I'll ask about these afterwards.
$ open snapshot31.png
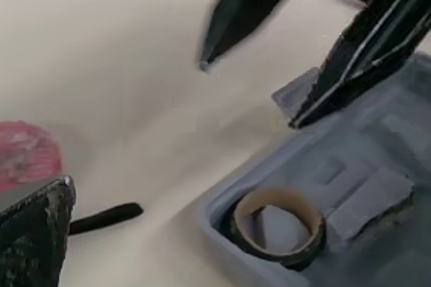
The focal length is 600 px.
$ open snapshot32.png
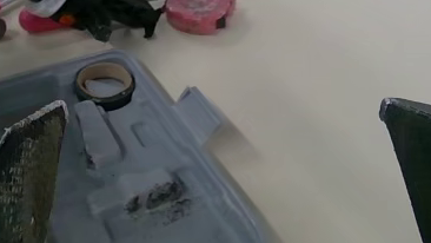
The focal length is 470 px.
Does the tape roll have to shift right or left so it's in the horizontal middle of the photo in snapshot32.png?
right
